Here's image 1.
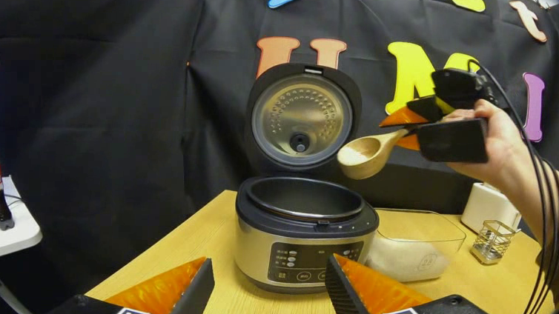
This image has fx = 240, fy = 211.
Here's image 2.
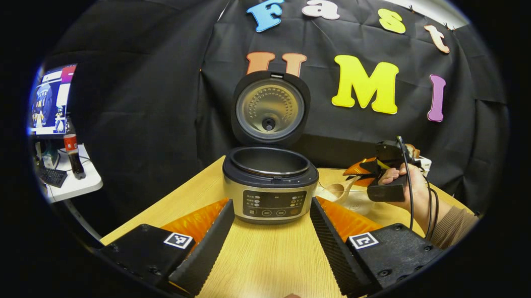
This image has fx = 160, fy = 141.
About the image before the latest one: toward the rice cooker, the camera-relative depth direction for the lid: closer
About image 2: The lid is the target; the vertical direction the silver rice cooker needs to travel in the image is up.
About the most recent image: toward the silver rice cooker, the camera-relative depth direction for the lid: closer
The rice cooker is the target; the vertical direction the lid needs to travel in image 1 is down.
